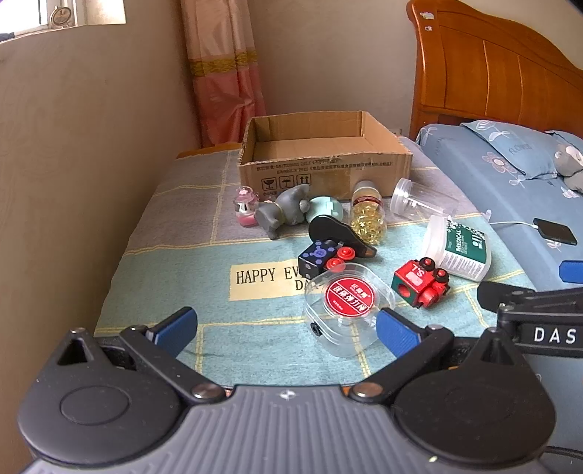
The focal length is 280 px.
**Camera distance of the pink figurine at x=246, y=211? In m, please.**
Roughly 0.357 meters from the viewpoint.

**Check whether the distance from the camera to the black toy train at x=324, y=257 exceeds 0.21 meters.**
yes

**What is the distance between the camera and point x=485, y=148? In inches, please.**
That's 32.2 inches.

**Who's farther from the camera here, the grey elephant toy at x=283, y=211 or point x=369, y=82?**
The more distant is point x=369, y=82.

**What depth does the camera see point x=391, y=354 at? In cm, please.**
22.2 centimeters.

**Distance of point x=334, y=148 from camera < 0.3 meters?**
no

